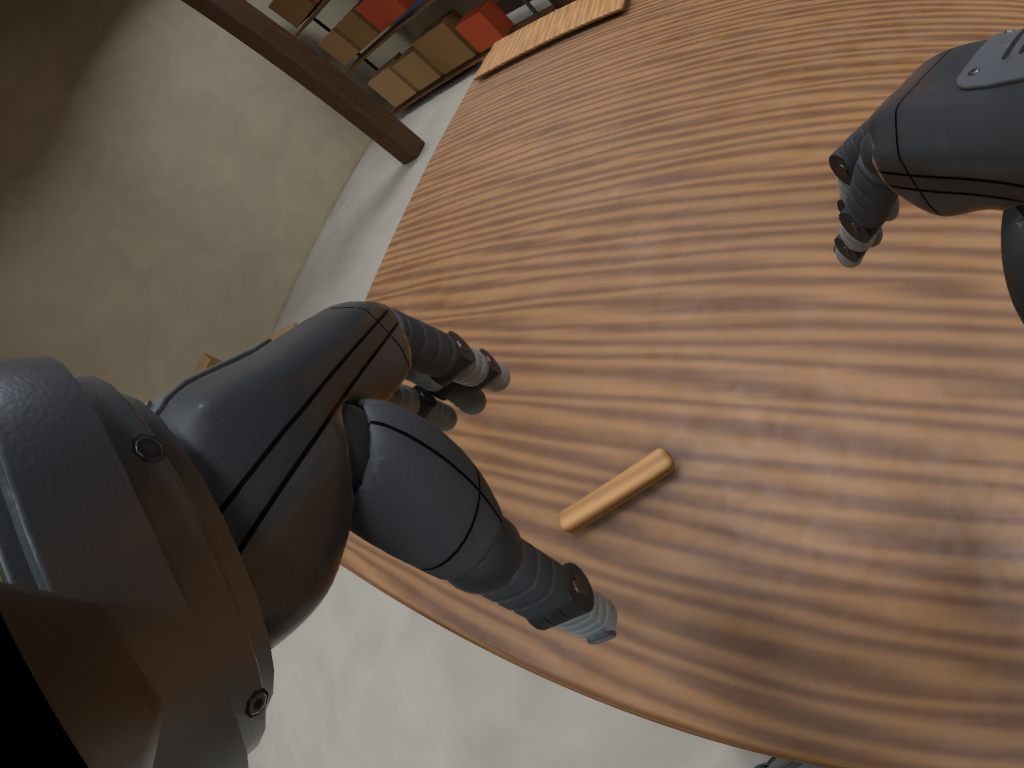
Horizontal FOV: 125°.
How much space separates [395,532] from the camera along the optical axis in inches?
3.02

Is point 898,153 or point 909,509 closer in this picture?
point 898,153

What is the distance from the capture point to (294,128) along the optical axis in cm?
395.0

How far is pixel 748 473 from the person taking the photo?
0.37 metres

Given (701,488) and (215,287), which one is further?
(215,287)

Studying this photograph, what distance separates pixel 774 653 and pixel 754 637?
0.02 m

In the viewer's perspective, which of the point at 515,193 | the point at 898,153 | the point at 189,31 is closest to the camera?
the point at 898,153

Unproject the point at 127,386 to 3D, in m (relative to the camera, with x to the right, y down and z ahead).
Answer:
(-3.159, 0.021, 2.946)

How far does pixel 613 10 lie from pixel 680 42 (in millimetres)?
311

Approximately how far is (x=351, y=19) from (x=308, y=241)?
222.1cm

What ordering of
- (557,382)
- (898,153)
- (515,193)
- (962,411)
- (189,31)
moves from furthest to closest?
(189,31) → (515,193) → (557,382) → (962,411) → (898,153)

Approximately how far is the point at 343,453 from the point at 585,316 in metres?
0.52

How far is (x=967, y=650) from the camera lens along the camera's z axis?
0.616 ft

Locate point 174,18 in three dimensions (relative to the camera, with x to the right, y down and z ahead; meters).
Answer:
(-3.311, -3.586, 2.728)

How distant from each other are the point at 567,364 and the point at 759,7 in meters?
0.77

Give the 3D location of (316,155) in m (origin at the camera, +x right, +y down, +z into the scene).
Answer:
(-2.027, -2.369, 4.176)

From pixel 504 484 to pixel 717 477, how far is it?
25.0 cm

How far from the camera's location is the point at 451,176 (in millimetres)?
980

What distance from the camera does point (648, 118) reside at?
64.0cm

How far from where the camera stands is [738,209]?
1.567 ft

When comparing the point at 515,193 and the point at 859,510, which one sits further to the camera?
the point at 515,193

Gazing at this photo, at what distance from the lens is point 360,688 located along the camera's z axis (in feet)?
5.22

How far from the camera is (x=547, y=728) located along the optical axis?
3.584ft
